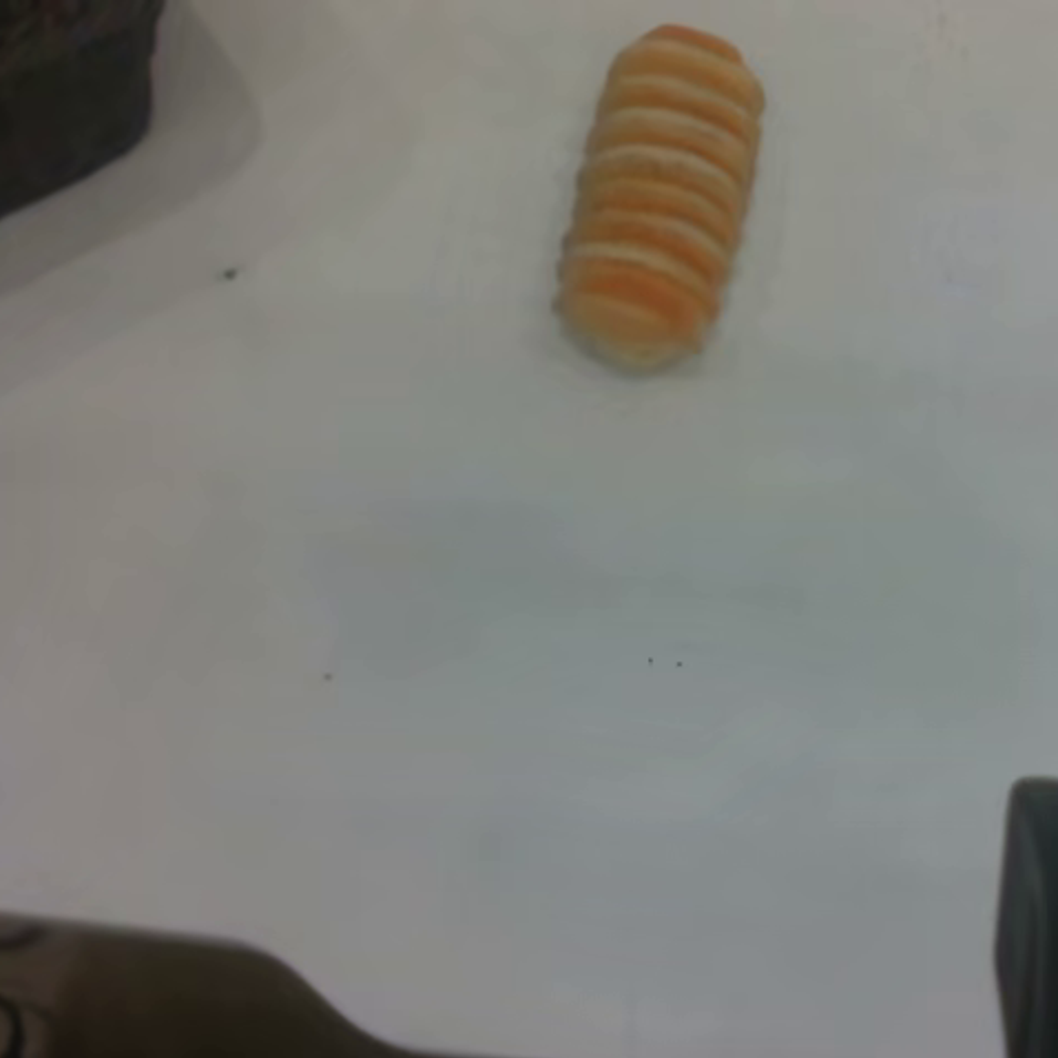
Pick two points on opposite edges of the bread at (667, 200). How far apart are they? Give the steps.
True size ≈ 6.5 cm
Opposite edges: (576, 180), (747, 218)
Size in pixels = sqrt((747 - 576)^2 + (218 - 180)^2) = 175 px
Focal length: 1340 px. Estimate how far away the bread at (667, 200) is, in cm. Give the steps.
Distance = focal length * true size / size in pixels = 1340 * 6.5 / 175 = 49.8 cm
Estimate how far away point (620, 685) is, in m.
0.444
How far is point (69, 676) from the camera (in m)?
0.442
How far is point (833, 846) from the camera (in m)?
0.422
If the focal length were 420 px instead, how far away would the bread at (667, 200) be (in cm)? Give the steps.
Distance = focal length * true size / size in pixels = 420 * 6.5 / 175 = 15.6 cm
